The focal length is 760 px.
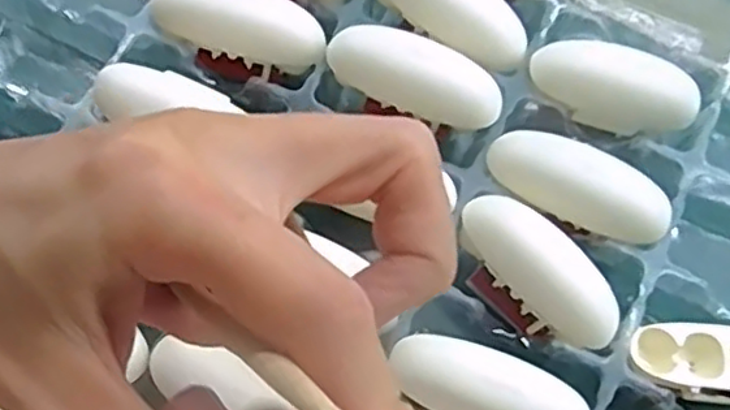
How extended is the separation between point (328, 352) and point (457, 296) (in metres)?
0.16

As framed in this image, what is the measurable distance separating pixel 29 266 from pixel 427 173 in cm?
7.2

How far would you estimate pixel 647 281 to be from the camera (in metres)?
0.28

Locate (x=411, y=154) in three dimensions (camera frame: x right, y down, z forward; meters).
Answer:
(0.008, -0.009, 0.143)

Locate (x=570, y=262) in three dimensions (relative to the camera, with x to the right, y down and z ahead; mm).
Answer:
(72, 22, 275)

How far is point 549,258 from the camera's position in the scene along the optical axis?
0.903ft

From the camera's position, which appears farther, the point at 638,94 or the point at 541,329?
the point at 638,94

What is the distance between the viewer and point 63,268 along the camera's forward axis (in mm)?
120

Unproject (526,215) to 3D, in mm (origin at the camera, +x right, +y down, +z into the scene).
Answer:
(57, 5, 276)

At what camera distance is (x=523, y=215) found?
0.906 ft

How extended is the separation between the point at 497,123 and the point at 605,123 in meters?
0.05

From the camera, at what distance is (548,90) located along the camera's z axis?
304 millimetres

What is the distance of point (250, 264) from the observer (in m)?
0.12

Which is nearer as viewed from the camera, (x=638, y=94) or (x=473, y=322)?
(x=473, y=322)

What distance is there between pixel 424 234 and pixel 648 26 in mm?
264

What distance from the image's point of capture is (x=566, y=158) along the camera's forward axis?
0.28 meters

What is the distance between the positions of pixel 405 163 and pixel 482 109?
157 mm

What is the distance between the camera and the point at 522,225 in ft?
0.91

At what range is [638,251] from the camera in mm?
283

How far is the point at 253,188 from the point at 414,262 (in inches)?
1.31
